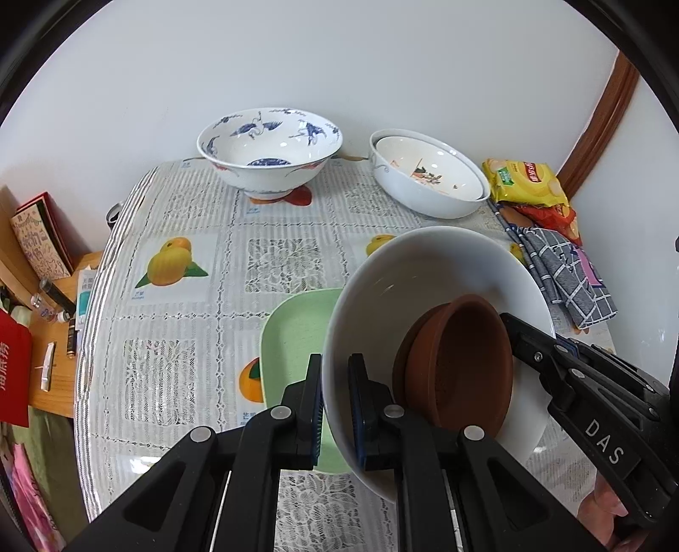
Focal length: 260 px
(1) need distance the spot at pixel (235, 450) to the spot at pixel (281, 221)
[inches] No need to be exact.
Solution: About 11 in.
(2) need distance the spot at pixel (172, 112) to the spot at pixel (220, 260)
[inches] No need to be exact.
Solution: About 11 in.
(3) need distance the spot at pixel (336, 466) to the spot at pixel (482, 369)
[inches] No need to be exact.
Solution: About 5 in.
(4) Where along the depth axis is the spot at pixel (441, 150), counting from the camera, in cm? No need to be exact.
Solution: About 38 cm.
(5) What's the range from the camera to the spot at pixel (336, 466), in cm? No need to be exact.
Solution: About 15 cm.
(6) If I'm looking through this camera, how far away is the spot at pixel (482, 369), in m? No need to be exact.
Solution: About 0.11 m.
